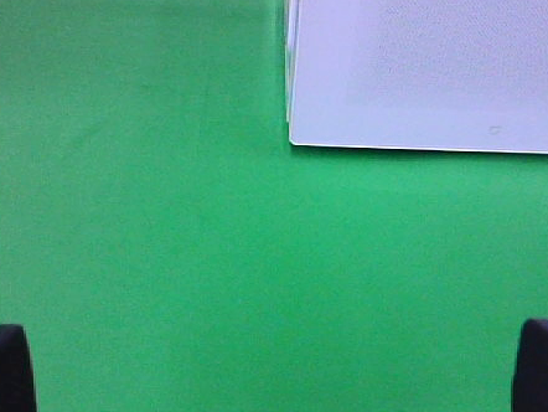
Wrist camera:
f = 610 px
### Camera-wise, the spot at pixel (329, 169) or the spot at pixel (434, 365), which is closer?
The spot at pixel (434, 365).

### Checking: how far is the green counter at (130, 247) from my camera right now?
44.9cm.

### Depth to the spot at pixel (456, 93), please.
47.0cm.

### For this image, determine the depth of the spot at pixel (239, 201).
48.2cm.

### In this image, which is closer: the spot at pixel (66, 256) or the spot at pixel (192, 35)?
The spot at pixel (66, 256).

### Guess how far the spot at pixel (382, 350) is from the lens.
39.2cm.

